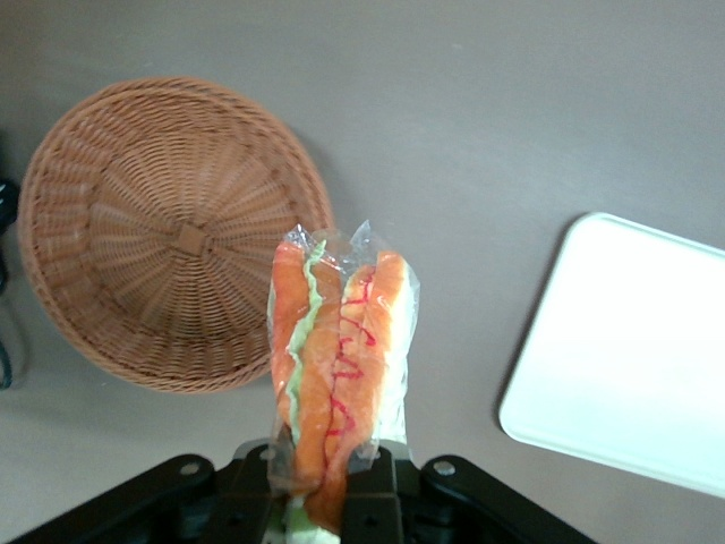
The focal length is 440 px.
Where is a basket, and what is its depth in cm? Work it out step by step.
Location: (159, 226)
Endpoints: (102, 367), (229, 90)
Apparent size = √((229 − 102)² + (367 − 90)²) = 305 px
Real size ≈ 28.8 cm
Depth = focal length × real size / apparent size = 440 × 28.8 / 305 = 41.5 cm
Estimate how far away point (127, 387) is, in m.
0.490
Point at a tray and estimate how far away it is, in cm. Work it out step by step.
Location: (636, 351)
Endpoints: (608, 465), (672, 234)
Apparent size = √((672 − 608)² + (465 − 234)²) = 240 px
Real size ≈ 27.2 cm
Depth = focal length × real size / apparent size = 440 × 27.2 / 240 = 49.9 cm
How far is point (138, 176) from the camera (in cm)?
42.9
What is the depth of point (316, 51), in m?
0.423
